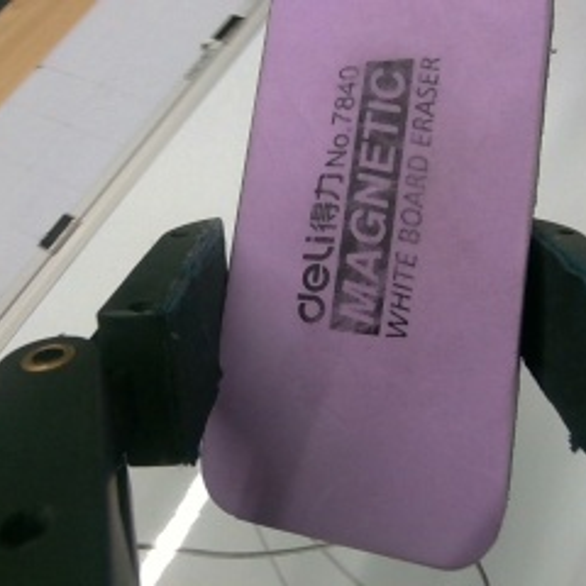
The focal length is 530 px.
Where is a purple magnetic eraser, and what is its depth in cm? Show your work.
Pixel: (360, 443)
Opposite edges: (233, 260), (520, 286)
Size in the image = √((520 − 233)² + (286 − 260)²) = 288 px
Real size ≈ 5.1 cm
Distance = focal length × real size ÷ size in the image = 530 × 5.1 ÷ 288 = 9.4 cm
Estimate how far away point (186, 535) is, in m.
0.17
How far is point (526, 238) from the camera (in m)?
0.09
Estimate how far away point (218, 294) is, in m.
0.10
